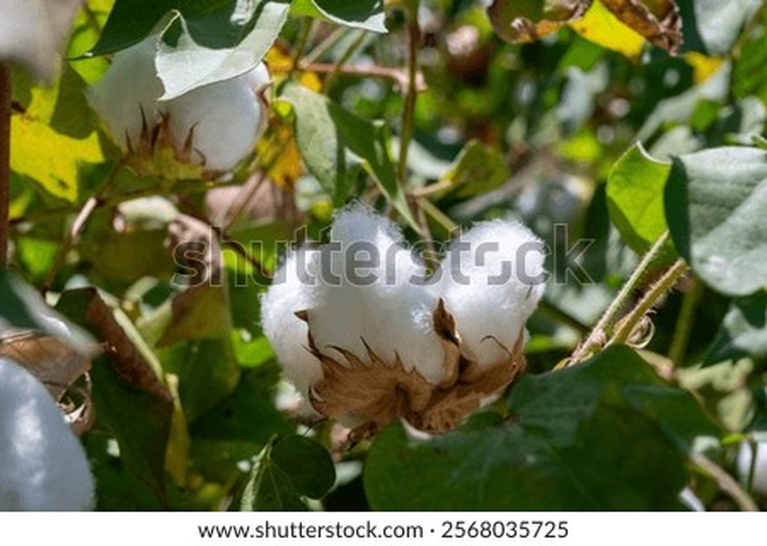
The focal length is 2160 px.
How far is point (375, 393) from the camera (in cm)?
54.5
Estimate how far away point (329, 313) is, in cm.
53.9
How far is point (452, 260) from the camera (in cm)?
55.0
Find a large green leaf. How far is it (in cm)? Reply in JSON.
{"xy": [553, 446], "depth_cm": 48.4}
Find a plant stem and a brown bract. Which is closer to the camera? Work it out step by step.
Plant stem: at (409, 92), depth ≈ 67.8 cm
Brown bract: at (406, 388), depth ≈ 54.2 cm
Compare the depths: 54.2 < 67.8
Closer: brown bract
